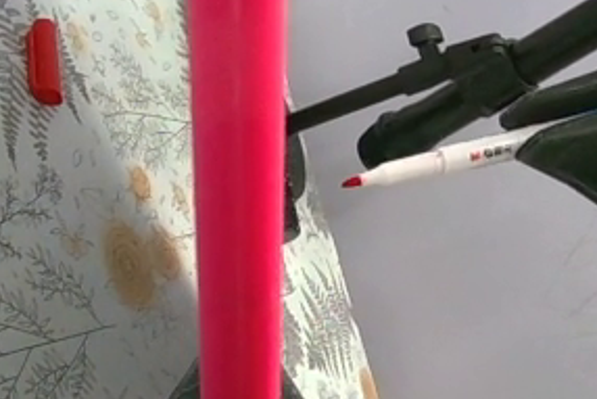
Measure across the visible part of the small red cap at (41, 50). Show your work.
Actual size ≈ 4.1 cm
Edges: (39, 19), (46, 105)
Size in pixels = √((46 − 39)² + (105 − 19)²) = 86 px
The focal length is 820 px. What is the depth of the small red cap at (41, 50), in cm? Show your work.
Depth = focal length × actual size / size in pixels = 820 × 4.1 / 86 = 39.1 cm
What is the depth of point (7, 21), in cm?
36.1
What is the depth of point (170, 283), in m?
0.431
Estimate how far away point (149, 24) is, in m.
0.503
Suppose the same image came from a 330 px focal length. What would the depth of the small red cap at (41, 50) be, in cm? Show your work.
Depth = focal length × actual size / size in pixels = 330 × 4.1 / 86 = 15.7 cm
